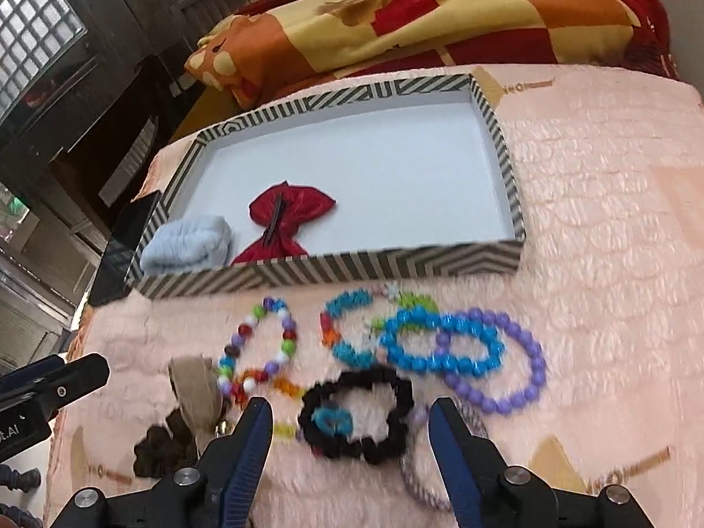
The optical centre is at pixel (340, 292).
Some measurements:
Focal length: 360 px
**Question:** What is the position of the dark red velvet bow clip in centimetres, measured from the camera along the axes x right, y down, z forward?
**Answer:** [-5.1, -8.7, 28.1]

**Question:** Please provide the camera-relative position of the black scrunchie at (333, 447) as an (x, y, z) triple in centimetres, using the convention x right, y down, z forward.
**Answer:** [-0.6, 7.2, 18.5]

